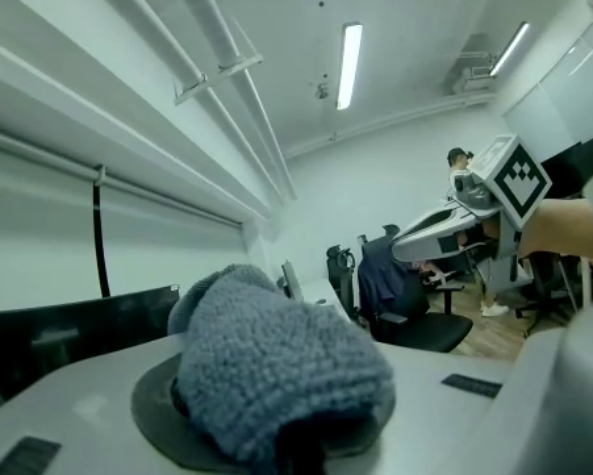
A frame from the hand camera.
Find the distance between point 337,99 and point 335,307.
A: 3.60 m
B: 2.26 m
B: 2.26 m
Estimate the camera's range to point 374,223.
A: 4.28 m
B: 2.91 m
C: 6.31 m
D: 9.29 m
B: 2.91 m
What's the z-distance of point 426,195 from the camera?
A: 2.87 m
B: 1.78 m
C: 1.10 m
A: 2.87 m
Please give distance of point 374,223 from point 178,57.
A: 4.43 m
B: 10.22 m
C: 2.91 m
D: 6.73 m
C: 2.91 m
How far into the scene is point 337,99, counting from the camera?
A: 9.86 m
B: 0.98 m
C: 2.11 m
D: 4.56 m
C: 2.11 m
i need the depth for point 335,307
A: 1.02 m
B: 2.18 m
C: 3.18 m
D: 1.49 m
D: 1.49 m
